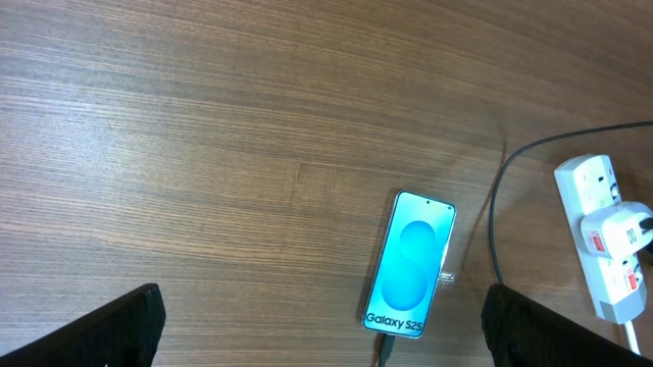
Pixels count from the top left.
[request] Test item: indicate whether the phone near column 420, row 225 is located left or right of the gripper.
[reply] right
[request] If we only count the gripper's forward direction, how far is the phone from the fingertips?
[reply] 217 mm
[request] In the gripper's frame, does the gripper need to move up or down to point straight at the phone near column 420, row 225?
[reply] down
